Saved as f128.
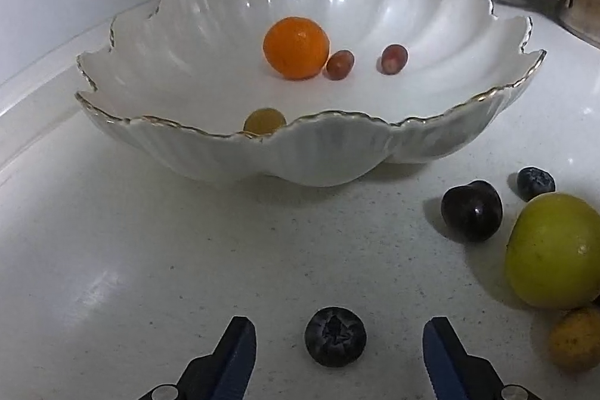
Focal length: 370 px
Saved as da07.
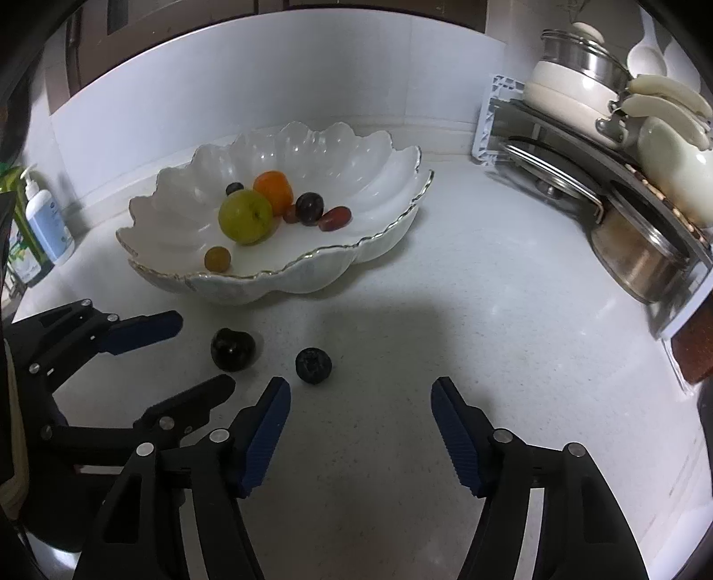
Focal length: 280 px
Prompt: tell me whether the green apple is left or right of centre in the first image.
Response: right

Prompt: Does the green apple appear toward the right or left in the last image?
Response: left

